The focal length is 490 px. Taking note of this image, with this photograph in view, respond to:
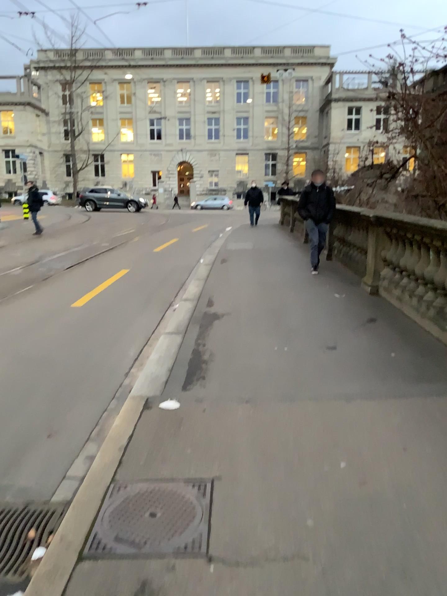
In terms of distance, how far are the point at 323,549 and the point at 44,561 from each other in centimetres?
117

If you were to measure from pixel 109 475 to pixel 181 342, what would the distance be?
7.36ft

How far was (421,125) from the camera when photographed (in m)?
4.33

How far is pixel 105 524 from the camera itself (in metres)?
2.22

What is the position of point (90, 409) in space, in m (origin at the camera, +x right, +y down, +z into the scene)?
(-0.96, 0.86, 3.59)

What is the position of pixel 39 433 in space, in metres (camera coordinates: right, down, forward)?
(-1.22, 0.94, 3.27)

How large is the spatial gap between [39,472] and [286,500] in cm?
143

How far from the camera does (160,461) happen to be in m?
2.71

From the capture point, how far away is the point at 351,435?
2.96m

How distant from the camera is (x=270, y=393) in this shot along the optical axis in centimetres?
361

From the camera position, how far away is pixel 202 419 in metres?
3.22

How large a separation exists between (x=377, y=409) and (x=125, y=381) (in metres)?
2.01

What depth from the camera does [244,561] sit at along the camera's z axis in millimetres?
1975

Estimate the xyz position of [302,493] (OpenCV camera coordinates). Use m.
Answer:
(0.39, 0.99, 2.40)

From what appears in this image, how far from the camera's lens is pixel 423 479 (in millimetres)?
2498

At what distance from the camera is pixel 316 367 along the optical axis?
4047mm

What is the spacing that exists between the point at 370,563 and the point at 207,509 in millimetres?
742
